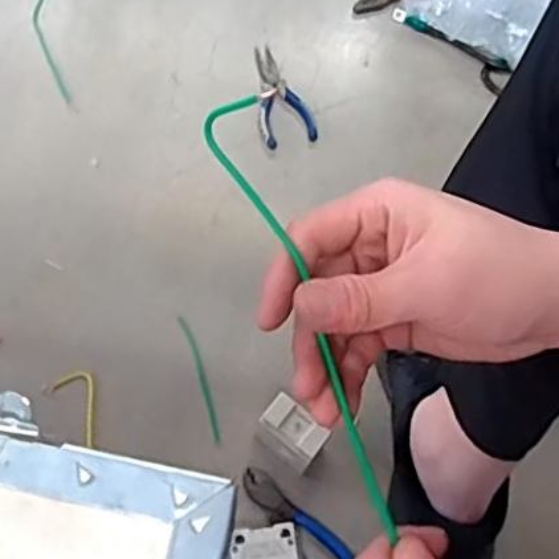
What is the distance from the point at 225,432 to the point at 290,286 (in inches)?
19.73

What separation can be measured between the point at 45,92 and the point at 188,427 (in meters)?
0.46

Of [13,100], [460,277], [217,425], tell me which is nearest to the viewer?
[460,277]

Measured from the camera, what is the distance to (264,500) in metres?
0.77

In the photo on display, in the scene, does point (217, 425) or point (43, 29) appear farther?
point (43, 29)

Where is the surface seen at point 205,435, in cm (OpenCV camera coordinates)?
(-7.7, 15.8, 80.0)

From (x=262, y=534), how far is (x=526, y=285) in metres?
0.47

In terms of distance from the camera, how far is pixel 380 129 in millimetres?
965

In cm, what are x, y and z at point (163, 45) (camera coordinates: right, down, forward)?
(-15.5, -31.3, 98.8)

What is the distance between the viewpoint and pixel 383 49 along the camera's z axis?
3.299 ft

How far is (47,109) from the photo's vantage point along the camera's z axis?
0.92 metres

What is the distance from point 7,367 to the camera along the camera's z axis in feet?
2.61

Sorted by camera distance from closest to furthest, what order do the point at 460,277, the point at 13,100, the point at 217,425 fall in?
the point at 460,277 → the point at 217,425 → the point at 13,100

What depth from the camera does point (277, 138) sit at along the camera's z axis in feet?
3.07

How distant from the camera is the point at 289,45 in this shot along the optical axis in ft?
3.29

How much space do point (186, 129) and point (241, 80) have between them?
0.368ft

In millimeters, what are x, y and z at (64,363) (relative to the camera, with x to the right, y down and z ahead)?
(-229, 89, 808)

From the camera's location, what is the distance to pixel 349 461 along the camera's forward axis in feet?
2.64

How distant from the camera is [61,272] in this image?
847 millimetres

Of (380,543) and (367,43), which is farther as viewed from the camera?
(367,43)

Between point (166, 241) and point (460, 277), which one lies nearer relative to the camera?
point (460, 277)

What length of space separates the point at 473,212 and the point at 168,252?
555 mm

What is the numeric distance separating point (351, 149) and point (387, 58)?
0.490ft
